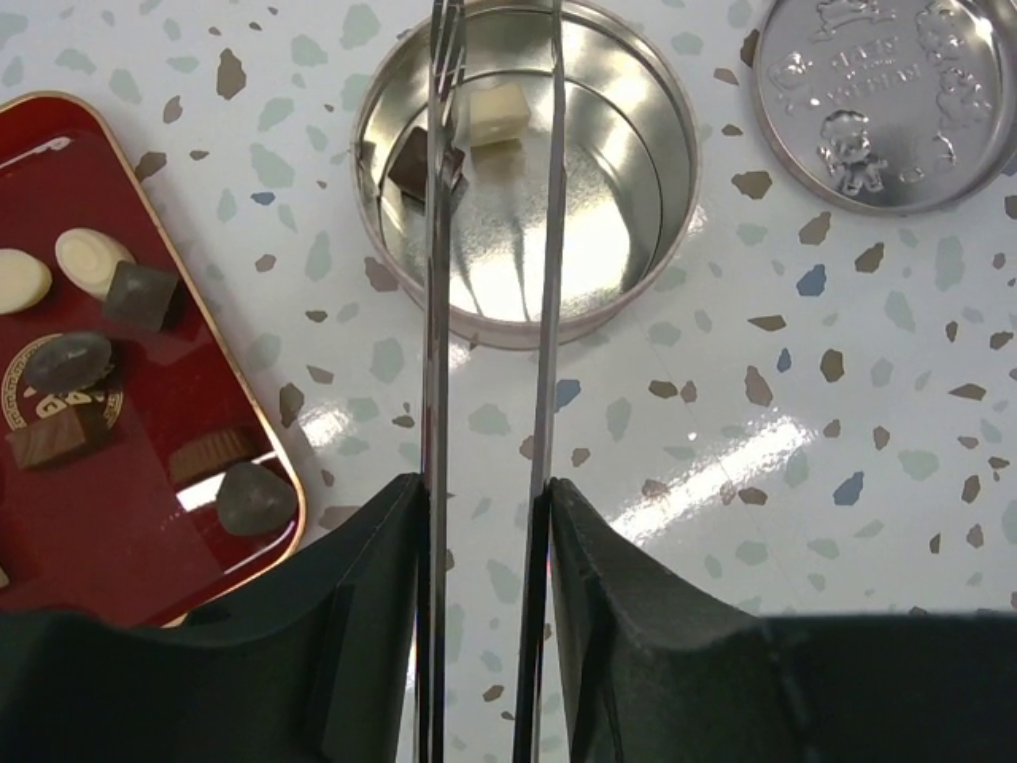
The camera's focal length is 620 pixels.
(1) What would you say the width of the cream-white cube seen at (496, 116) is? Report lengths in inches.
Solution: 1.1in
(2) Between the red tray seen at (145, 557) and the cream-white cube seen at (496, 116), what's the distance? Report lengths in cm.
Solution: 25.9cm
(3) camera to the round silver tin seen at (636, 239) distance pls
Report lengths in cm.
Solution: 29.8cm
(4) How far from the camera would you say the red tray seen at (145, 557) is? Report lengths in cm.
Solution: 28.1cm
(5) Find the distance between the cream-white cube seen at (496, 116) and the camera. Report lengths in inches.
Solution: 11.3in
